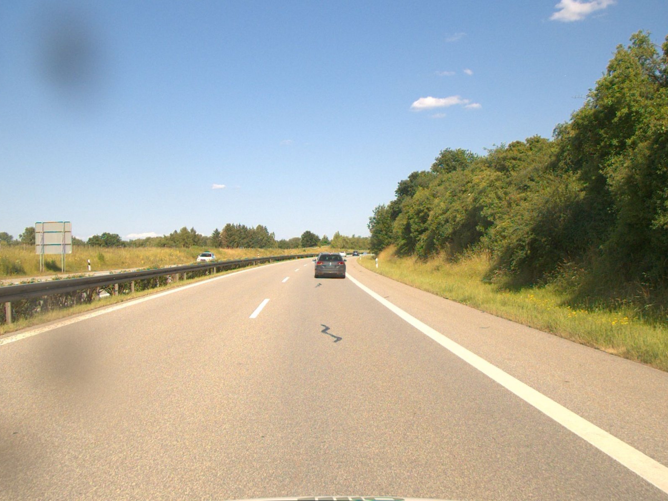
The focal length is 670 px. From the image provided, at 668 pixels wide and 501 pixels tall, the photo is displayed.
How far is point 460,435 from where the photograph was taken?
567 cm

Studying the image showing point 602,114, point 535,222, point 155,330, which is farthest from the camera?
point 535,222

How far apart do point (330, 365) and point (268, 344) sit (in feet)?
6.98

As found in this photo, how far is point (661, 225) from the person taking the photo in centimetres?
1587

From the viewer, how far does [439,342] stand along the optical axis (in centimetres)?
1168

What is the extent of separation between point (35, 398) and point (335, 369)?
3751 mm

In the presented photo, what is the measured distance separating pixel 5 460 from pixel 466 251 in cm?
3879

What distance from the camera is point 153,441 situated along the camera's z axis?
5.37 metres

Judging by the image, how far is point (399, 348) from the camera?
425 inches

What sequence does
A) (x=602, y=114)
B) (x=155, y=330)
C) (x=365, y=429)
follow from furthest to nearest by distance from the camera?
(x=602, y=114) → (x=155, y=330) → (x=365, y=429)

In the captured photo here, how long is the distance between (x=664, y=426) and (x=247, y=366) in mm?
4975

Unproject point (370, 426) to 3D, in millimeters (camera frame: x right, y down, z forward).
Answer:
(323, 1489, 6012)

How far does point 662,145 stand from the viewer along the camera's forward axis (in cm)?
1559

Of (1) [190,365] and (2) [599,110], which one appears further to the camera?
(2) [599,110]

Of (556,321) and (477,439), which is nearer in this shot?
(477,439)

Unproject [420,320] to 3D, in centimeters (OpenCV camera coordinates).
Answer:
(196, 151, 1543)

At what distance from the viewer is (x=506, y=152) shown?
4341 centimetres

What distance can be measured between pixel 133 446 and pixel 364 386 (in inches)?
122

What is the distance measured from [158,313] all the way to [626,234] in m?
12.1

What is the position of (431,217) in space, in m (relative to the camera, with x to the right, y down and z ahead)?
(7.38, -2.37, 51.41)

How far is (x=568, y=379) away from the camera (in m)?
8.36

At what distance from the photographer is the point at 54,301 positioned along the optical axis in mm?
16693
